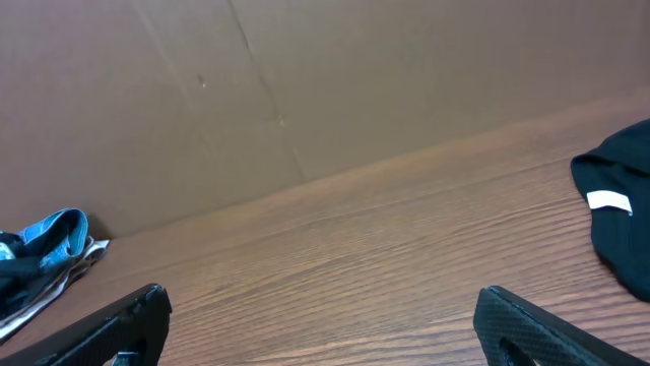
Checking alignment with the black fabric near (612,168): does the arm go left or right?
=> right
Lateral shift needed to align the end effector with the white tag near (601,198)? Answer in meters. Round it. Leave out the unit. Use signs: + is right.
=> 0.29
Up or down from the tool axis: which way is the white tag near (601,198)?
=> down
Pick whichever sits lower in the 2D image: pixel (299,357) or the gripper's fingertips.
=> pixel (299,357)
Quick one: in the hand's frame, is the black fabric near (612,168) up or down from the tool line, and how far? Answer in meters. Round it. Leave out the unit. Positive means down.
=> 0.07
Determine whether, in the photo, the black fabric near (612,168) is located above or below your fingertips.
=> above
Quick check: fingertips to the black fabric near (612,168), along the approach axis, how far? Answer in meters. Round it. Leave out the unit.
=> 0.28
